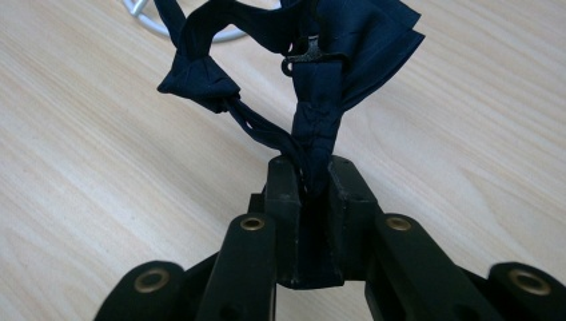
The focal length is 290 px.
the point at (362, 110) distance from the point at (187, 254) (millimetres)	139
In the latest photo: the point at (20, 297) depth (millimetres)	157
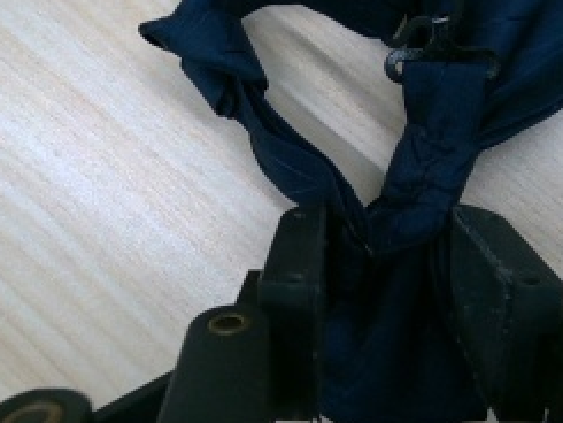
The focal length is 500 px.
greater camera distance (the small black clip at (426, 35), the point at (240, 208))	point at (240, 208)
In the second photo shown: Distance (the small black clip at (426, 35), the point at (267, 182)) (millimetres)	49
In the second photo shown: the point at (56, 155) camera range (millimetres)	128
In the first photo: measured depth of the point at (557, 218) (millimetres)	173
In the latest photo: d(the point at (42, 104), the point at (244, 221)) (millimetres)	57
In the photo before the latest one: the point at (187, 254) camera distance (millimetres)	164
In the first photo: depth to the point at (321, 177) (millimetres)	91
